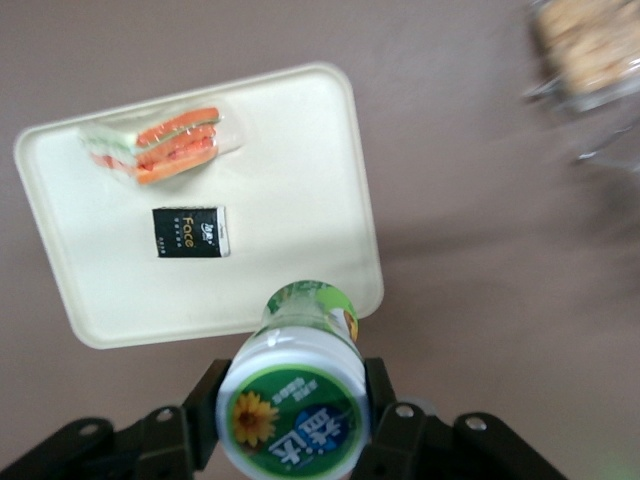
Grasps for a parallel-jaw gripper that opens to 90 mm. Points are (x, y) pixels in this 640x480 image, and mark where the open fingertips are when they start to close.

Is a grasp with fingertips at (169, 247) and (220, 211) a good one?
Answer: No

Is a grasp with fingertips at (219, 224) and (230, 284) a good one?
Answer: No

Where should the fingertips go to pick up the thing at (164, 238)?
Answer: [[191, 195], [197, 262]]

